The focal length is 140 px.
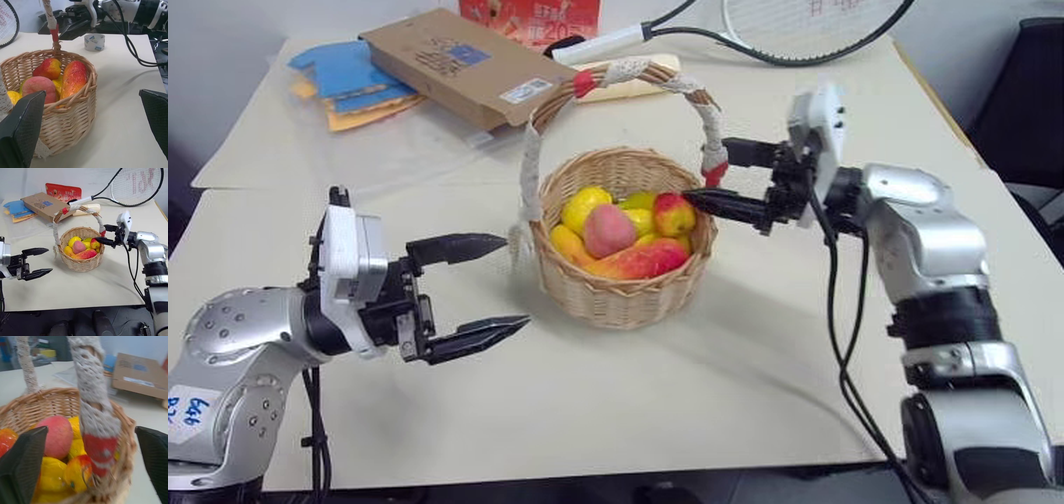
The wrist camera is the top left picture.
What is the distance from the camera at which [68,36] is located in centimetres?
29.3

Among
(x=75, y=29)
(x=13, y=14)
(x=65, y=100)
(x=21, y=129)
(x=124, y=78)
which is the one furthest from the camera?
(x=13, y=14)

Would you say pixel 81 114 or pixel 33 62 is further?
pixel 33 62

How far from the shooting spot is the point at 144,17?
31.5 centimetres

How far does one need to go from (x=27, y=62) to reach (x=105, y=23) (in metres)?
0.21

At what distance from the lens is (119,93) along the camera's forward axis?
1.152 ft

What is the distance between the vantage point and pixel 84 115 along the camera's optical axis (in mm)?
202

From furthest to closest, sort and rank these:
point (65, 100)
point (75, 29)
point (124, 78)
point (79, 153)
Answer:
point (124, 78)
point (75, 29)
point (79, 153)
point (65, 100)

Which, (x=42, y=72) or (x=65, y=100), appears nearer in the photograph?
(x=65, y=100)

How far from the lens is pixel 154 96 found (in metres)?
0.09

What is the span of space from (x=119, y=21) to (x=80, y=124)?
26.0 centimetres

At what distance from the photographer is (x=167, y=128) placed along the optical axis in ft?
0.24

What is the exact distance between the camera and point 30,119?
7.0cm

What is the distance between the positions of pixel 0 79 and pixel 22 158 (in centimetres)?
9.7

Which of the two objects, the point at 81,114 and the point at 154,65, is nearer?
the point at 81,114

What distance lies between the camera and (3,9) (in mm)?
684

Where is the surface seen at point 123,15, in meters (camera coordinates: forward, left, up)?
(0.316, -0.089, 0.155)

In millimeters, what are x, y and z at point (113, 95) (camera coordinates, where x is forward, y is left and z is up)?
(347, -72, -27)

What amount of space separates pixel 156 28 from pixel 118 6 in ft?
0.35

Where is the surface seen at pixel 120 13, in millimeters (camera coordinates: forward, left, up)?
(308, -80, 155)

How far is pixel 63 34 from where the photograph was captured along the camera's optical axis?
28.3 centimetres

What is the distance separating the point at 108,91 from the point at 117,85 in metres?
0.04

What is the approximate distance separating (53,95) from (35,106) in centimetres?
15.9
